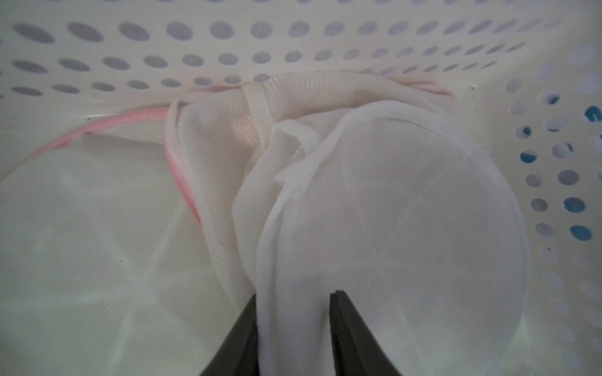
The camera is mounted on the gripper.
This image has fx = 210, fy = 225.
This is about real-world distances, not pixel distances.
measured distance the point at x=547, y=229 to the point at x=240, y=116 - 199 mm
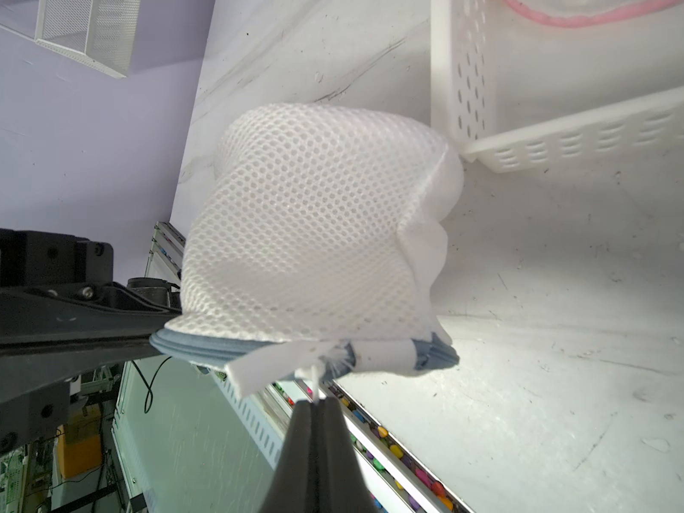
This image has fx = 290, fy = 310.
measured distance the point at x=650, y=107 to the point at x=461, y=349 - 170 mm
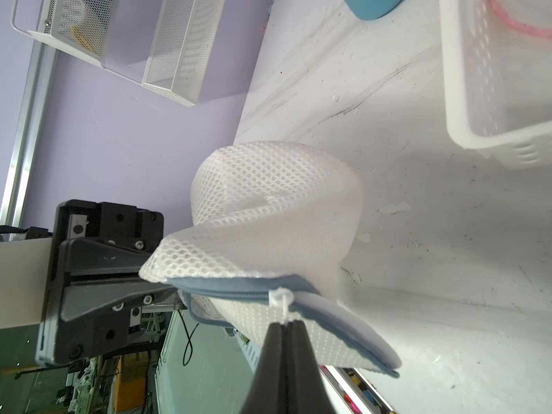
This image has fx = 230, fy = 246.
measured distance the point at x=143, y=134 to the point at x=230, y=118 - 230 mm
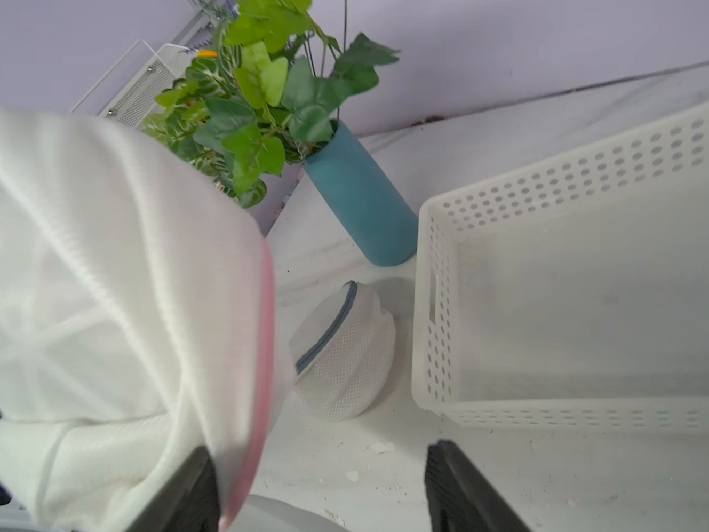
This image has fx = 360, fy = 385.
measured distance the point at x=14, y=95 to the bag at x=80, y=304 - 708 mm
